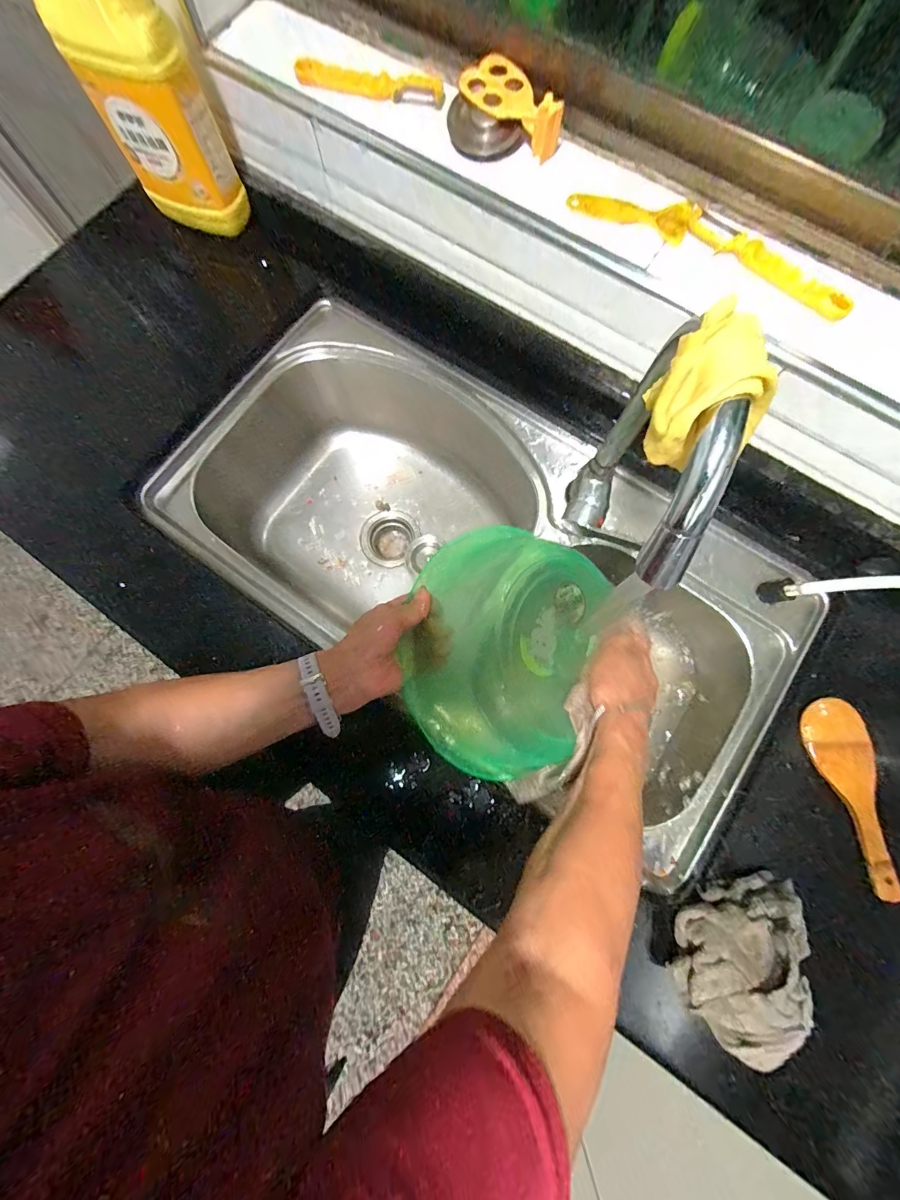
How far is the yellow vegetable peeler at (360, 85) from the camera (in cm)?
45.1
